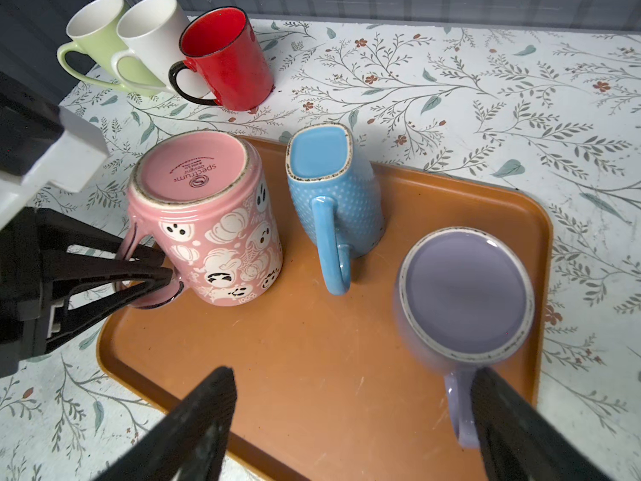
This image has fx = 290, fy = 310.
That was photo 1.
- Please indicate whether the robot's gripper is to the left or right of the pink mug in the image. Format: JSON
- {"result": "right"}
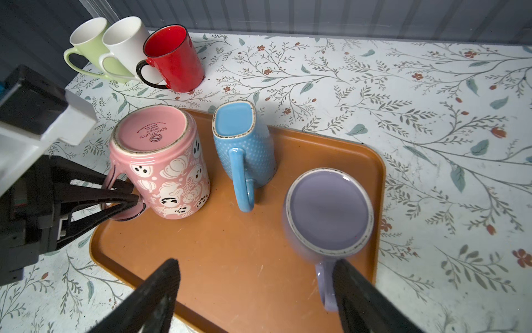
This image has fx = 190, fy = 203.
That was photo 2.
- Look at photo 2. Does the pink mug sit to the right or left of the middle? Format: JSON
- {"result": "left"}
